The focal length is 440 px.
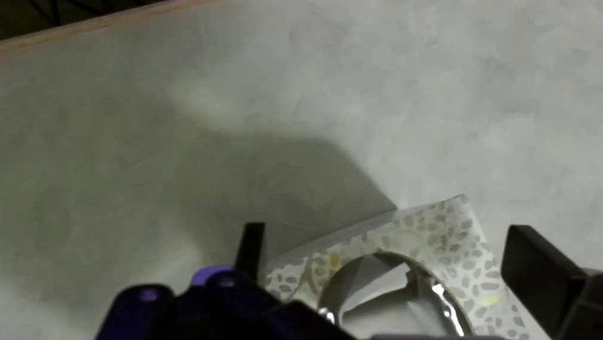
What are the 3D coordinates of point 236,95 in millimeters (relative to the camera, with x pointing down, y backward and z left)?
(-56, -338, 50)

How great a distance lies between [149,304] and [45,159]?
281 millimetres

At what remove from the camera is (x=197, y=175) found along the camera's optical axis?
1.084 ft

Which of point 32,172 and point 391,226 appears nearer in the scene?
point 391,226

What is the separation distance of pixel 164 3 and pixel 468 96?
0.802 feet

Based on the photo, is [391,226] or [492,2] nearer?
[391,226]

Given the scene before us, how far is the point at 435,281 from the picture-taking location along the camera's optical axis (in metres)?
0.18

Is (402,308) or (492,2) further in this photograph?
(492,2)

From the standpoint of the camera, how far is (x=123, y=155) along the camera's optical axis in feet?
1.09

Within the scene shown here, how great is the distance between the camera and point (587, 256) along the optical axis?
1.046 ft

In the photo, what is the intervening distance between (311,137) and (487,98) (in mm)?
137

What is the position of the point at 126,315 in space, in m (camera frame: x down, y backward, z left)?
(0.033, -0.099, 0.040)

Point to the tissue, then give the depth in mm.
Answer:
(375, 286), 180 mm

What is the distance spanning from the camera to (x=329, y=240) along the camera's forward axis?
11.25 inches

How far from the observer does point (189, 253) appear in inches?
12.72

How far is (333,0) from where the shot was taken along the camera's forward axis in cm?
34.8

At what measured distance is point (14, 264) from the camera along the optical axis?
32.4cm

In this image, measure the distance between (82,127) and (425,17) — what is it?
275mm
